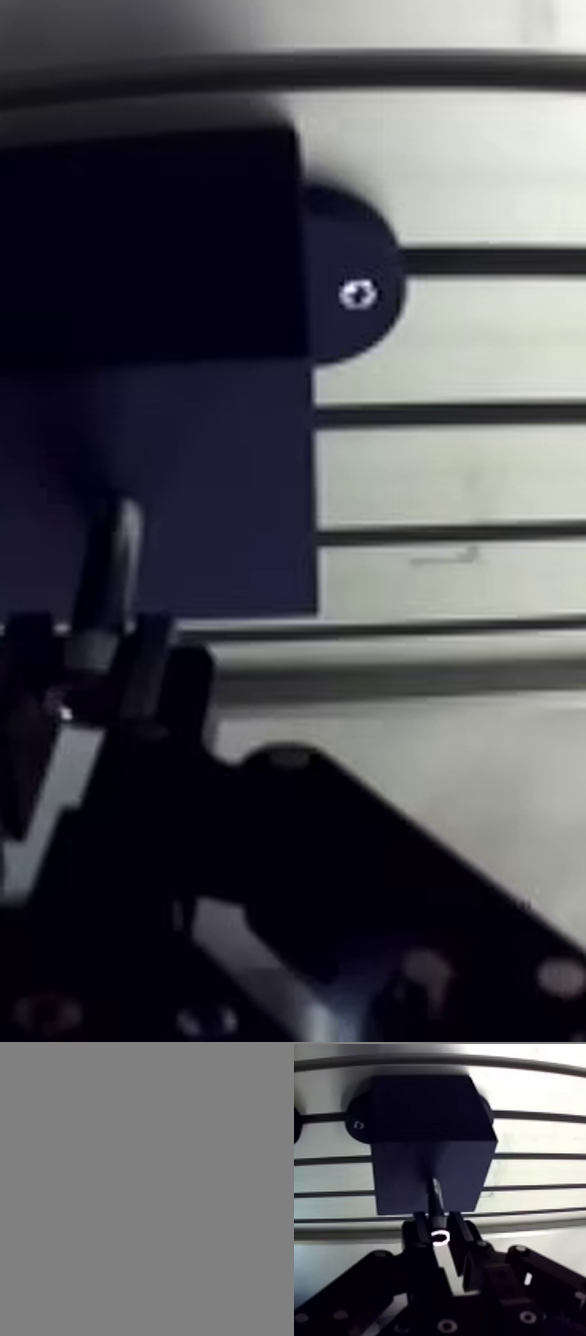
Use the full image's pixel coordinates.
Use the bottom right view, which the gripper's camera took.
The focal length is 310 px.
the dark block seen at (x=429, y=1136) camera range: 0.17 m.
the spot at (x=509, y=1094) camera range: 0.24 m.
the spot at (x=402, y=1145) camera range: 0.17 m.
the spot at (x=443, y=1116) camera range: 0.18 m.
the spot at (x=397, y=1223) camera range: 0.36 m.
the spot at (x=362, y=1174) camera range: 0.29 m.
